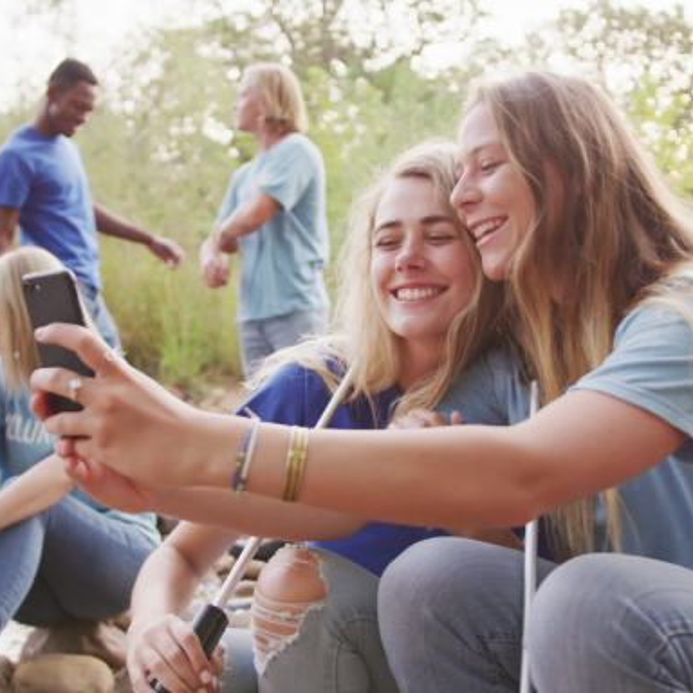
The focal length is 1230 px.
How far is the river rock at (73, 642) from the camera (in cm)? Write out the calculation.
Edges: (25, 640), (125, 650)
Real span ≈ 26.4 cm
Apparent span = √((125 - 25)² + (650 - 640)²) = 100 px
Distance from the camera = focal length × real span / apparent span = 1230 × 26.4 / 100 = 324.7 cm
